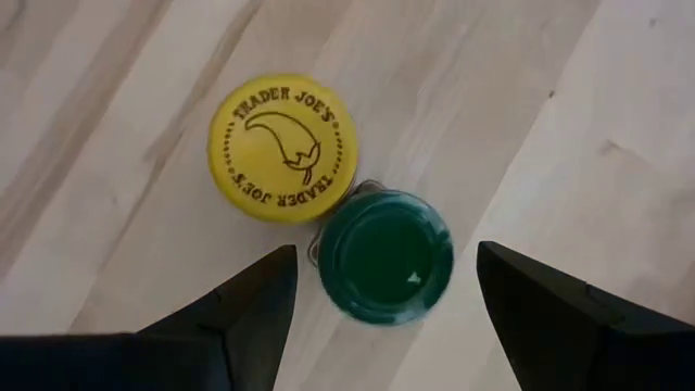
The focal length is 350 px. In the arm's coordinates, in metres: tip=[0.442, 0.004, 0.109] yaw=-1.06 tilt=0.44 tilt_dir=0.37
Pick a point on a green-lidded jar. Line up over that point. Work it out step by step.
Green-lidded jar: at (384, 251)
Going straight down, the gripper lands at: (380, 256)
Error right in the picture ≈ 0.001 m
Error up in the picture ≈ 0.002 m
Picture right, in the arm's axes = (cos(yaw), sin(yaw)) = (cos(-1.06), sin(-1.06)) = (0.489, -0.872)
Picture up, in the arm's axes = (-sin(yaw), cos(yaw)) = (0.872, 0.489)
Move = error right * picture right + error up * picture up = 0.001 * (0.489, -0.872) + 0.002 * (0.872, 0.489) = (0.002, 0.000) m
Goal = tip + move = (0.442, 0.004) + (0.002, 0.000) = (0.444, 0.004) m
Length of the move = sqrt(0.002^2 + 0.000^2) = 0.002 m
Already lined up (within 0.02 m)? 0.002 < 0.02, so yes
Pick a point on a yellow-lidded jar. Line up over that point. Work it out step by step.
Yellow-lidded jar: at (283, 139)
Going straight down, the gripper lands at: (380, 256)
Error right in the picture ≈ -0.031 m
Error up in the picture ≈ 0.037 m
Picture right, in the arm's axes = (cos(yaw), sin(yaw)) = (cos(-1.06), sin(-1.06)) = (0.489, -0.872)
Picture up, in the arm's axes = (-sin(yaw), cos(yaw)) = (0.872, 0.489)
Move = error right * picture right + error up * picture up = -0.031 * (0.489, -0.872) + 0.037 * (0.872, 0.489) = (0.017, 0.045) m
Goal = tip + move = (0.442, 0.004) + (0.017, 0.045) = (0.459, 0.049) m
Length of the move = sqrt(0.017^2 + 0.045^2) = 0.048 m
Already lined up (within 0.02 m)? 0.048 >= 0.02, so no
